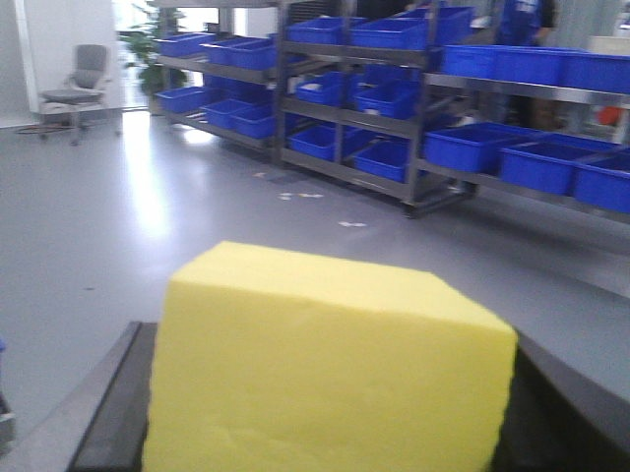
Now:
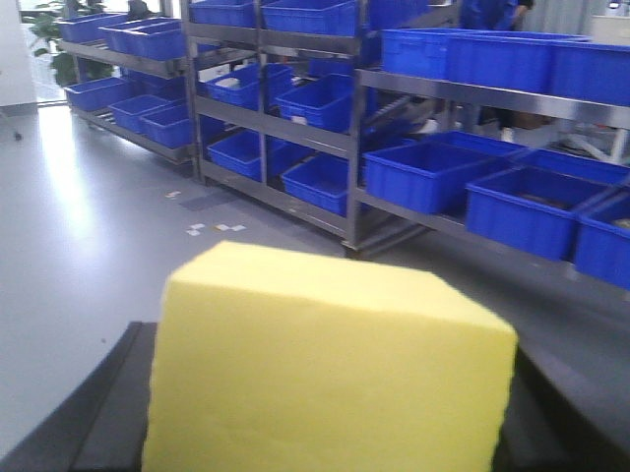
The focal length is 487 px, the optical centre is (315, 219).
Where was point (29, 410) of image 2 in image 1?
[45, 396]
